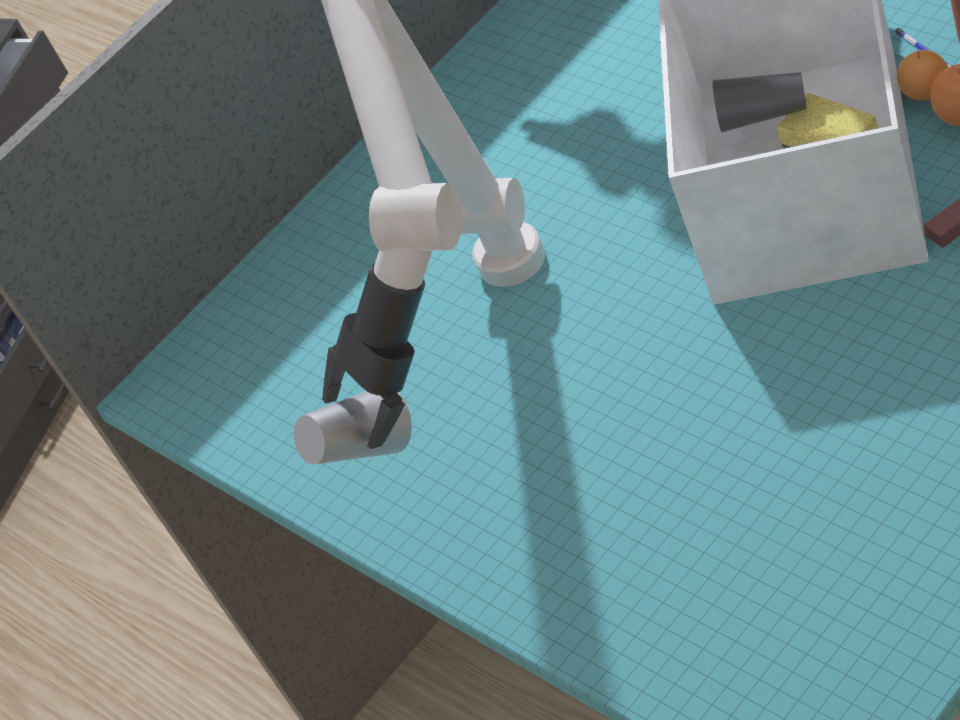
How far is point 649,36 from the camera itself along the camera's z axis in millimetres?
2951

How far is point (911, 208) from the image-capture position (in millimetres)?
2465

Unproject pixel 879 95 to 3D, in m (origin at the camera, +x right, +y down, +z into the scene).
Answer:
(0.508, -0.336, 2.732)

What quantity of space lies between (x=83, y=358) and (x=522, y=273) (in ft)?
1.895

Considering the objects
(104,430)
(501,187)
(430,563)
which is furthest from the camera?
(104,430)

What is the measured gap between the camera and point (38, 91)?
391.2 cm

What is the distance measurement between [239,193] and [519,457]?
0.601m

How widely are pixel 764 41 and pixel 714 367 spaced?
0.491 m

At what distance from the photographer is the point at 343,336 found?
7.366 feet

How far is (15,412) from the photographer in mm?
3936

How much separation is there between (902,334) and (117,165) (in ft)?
3.251

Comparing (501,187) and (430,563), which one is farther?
(501,187)

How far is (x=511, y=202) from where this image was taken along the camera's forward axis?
8.678 feet

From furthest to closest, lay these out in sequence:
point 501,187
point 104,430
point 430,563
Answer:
1. point 104,430
2. point 501,187
3. point 430,563

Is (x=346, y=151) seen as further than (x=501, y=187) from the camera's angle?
Yes

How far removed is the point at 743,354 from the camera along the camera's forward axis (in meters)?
2.525

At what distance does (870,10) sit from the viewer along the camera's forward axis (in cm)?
272.5

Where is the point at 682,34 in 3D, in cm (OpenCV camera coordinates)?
(26.0, -41.8, 275.9)

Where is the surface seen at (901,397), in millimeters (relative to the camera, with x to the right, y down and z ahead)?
(473, 42, 2411)

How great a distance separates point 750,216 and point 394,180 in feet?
1.685

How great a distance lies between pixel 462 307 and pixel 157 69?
48.5 cm

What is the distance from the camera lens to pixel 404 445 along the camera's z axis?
2326 millimetres
